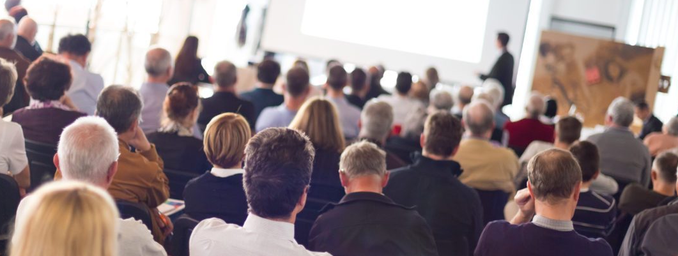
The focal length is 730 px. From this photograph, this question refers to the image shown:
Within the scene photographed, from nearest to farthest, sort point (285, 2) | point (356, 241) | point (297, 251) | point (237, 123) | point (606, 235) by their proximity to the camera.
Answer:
point (297, 251)
point (356, 241)
point (237, 123)
point (606, 235)
point (285, 2)

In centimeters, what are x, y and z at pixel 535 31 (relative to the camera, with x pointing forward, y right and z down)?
(1169, 312, -154)

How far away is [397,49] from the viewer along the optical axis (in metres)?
10.2

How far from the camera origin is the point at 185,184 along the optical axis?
370cm

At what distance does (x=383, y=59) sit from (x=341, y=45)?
2.05 ft

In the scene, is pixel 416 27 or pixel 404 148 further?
pixel 416 27

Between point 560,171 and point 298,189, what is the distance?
3.47 feet

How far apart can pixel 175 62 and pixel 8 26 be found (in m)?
1.92

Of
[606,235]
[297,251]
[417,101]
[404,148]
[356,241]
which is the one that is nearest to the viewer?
[297,251]

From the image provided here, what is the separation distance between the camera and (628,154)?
529cm

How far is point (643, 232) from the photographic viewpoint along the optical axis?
3120 millimetres

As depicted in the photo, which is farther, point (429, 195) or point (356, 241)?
point (429, 195)

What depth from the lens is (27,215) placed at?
4.27 feet

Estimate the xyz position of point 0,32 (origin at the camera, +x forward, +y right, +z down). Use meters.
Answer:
(5.18, -2.41, -0.68)

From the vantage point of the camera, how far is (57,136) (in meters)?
3.60

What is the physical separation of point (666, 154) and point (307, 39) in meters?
6.53

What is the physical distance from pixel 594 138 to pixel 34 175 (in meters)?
3.93

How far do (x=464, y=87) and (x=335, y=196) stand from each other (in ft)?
12.5

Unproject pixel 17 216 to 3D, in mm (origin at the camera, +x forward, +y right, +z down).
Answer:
(2022, -892, 245)

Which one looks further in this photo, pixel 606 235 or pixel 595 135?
pixel 595 135

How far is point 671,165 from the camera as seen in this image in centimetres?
399

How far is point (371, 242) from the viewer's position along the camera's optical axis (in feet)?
8.12

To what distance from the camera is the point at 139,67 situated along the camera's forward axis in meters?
10.3
